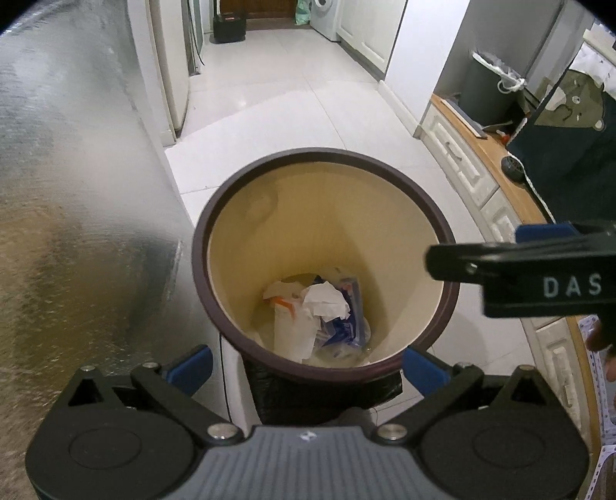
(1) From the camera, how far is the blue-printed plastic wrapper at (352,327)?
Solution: 433 mm
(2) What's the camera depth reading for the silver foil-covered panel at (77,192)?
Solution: 161 mm
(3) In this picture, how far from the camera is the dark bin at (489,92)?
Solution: 734 mm
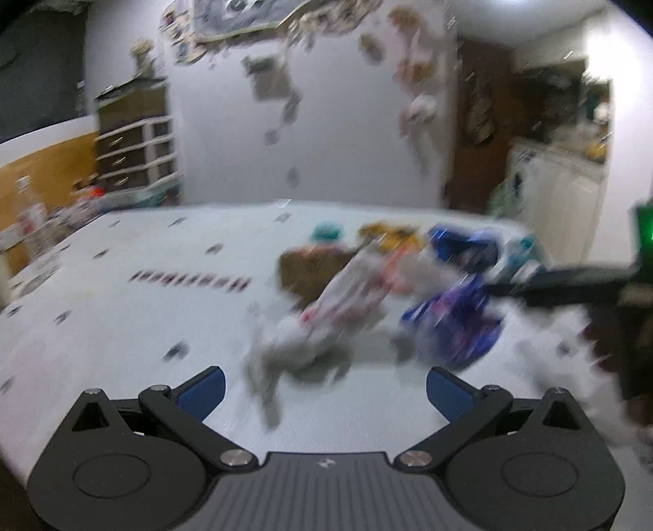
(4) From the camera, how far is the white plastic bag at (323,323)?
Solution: 262 mm
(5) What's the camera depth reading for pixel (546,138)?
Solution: 2035 mm
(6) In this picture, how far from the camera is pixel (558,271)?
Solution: 204 mm
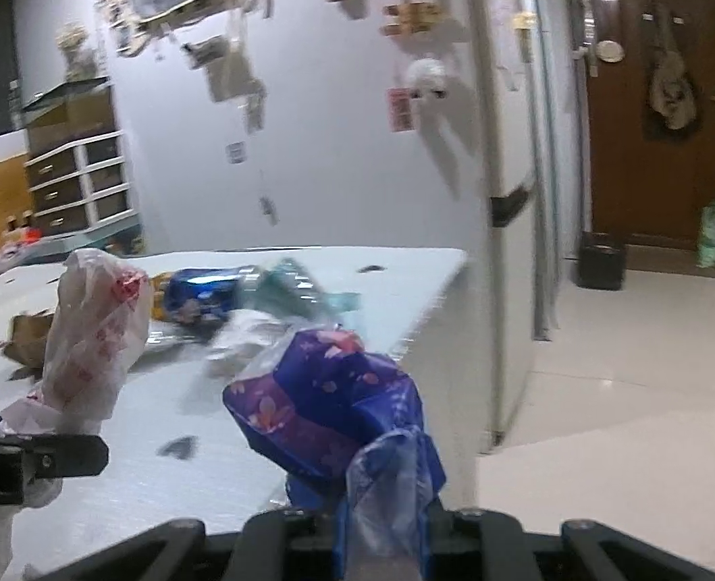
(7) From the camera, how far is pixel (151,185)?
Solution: 1535 mm
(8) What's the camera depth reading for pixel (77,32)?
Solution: 1330 mm
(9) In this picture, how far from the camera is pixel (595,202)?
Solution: 2827 mm
